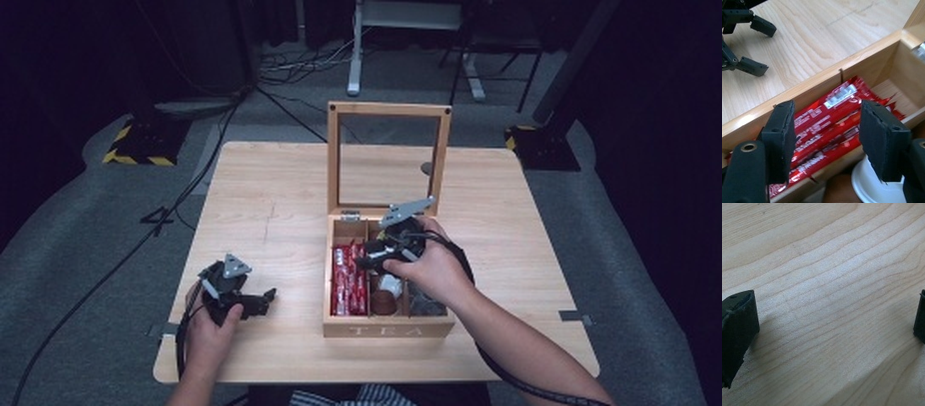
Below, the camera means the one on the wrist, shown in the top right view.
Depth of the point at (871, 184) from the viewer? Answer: around 13.4 centimetres
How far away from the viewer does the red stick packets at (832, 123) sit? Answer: around 17.1 centimetres
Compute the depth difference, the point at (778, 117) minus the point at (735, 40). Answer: around -24.9 centimetres
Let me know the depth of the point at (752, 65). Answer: around 24.9 centimetres
